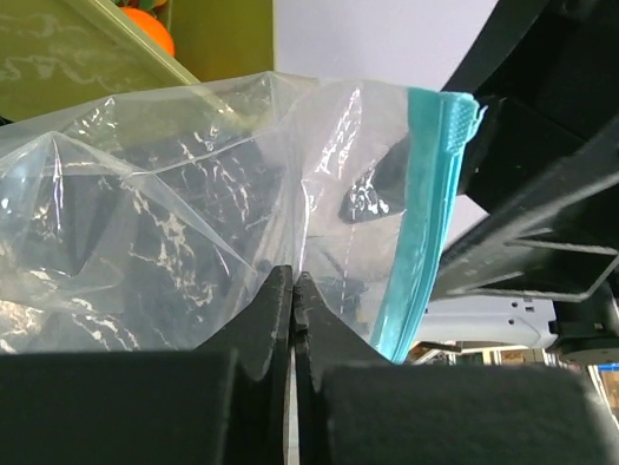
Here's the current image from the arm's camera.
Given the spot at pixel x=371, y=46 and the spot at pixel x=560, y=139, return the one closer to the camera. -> spot at pixel x=560, y=139
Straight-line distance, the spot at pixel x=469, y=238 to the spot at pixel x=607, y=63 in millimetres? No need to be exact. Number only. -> 86
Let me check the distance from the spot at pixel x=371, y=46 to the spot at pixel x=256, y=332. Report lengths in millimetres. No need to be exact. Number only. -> 614
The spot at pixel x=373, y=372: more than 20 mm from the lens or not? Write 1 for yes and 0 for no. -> 1
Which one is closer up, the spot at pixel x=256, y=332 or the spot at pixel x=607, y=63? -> spot at pixel x=256, y=332
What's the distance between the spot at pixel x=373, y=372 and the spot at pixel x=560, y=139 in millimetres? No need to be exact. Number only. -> 182
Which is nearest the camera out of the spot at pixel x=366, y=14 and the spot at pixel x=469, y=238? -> spot at pixel x=469, y=238
